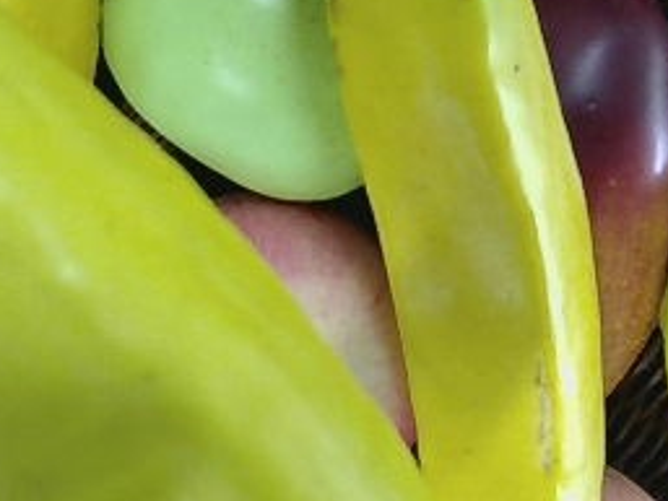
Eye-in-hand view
depth of the surface at (274, 32) (inches): 9.2
depth gap the surface at (375, 27) vs the surface at (372, 416) (inches): 3.3
dist the surface at (375, 27) to the surface at (172, 364) (inches): 4.5
closer one (the surface at (658, 128), the surface at (172, 364)): surface at (172, 364)
dist the surface at (274, 32) to the surface at (658, 128) (inches): 3.7
distance between the surface at (643, 42) and the surface at (271, 242) (inches): 3.7
depth at the surface at (643, 42) (inches): 10.6
